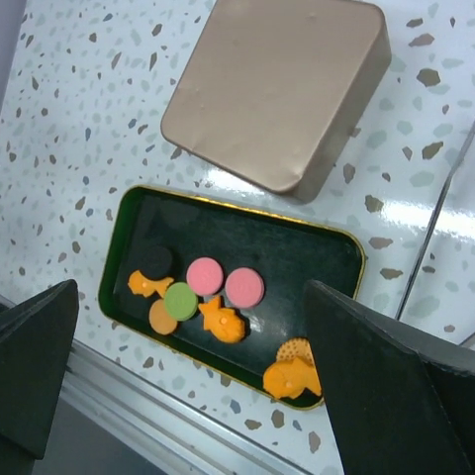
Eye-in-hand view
What's the spacing between the jaw tips and the orange fish near (x=142, y=286)? Use centimeters.
Answer:
roughly 35.0 centimeters
What depth does the camera see the tan lid at? Use centimeters.
Answer:
Close to 36.8 centimeters.
Would the tool's pointing direction hit within 4 centimeters of the tan lid? (Y/N)
Answer:
N
Suppose you drive the end effector forward by 40 centimeters. Would you still come up short of the pink cookie near (x=203, y=271)? (Y/N)
Answer:
N
Looking at this frame, should the TCP go left to align with the pink cookie near (x=203, y=271)? (Y/N)
Answer:
N
left or right of the gripper, the green round?
Answer:
Hmm, left.
